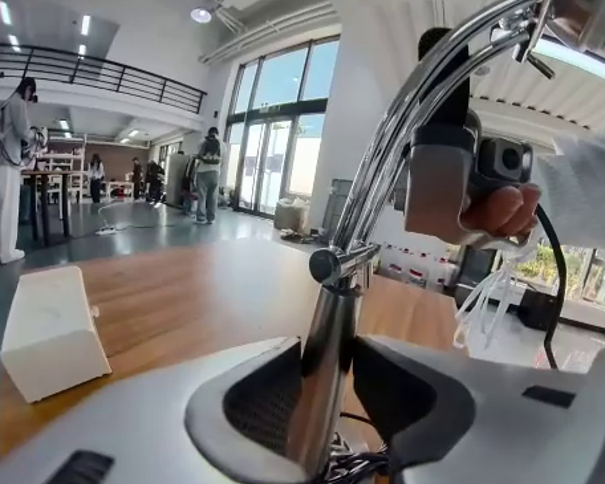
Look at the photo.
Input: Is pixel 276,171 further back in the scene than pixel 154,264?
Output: Yes
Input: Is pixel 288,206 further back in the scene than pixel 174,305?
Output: Yes
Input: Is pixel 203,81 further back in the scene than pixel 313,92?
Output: Yes
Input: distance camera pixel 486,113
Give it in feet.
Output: 6
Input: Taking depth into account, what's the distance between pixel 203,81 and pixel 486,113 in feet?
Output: 24
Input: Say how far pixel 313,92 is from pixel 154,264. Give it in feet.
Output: 15
